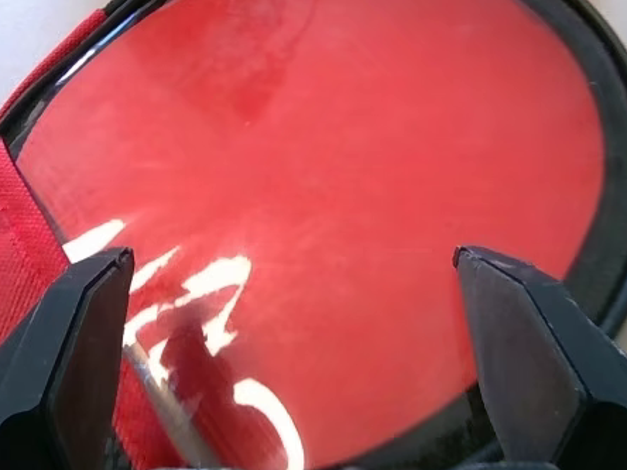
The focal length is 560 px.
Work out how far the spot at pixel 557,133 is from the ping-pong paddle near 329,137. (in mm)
59 millimeters

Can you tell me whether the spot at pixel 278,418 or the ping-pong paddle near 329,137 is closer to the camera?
the spot at pixel 278,418

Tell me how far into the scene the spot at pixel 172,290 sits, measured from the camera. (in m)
0.140 meters

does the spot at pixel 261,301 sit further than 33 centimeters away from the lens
no

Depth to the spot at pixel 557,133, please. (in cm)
15.2 centimeters

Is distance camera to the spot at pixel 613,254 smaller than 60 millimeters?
no

